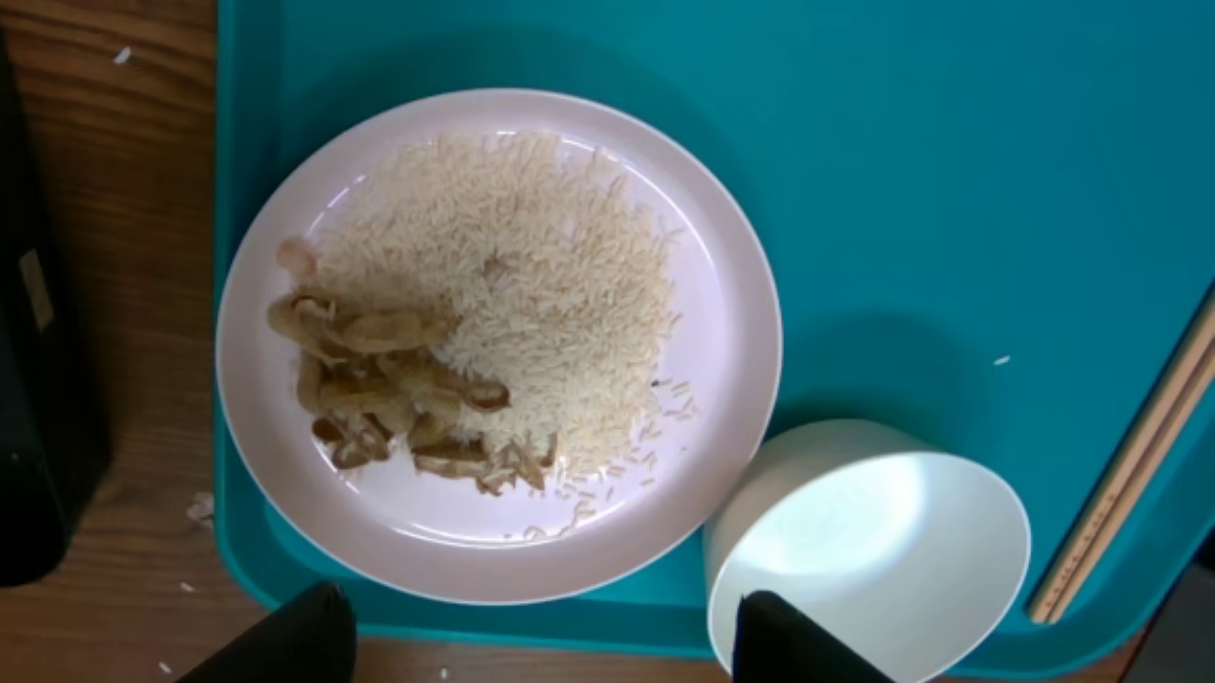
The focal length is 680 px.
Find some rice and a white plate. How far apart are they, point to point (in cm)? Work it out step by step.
Rice: at (491, 231), depth ≈ 21.4 cm
White plate: at (464, 545), depth ≈ 26.7 cm
Difference across the image ≈ 11.3 cm
Depth difference = 26.7 − 21.4 = 5.3 cm
Straight-line distance = √(difference across the image² + depth difference²) = √(11.3² + 5.3²) = 12.5 cm
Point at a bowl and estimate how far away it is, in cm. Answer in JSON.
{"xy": [872, 524], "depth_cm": 28.8}
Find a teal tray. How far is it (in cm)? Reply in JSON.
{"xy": [956, 145], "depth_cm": 22.8}
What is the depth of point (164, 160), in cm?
20.8
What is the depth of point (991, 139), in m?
0.228
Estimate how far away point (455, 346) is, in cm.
21.8
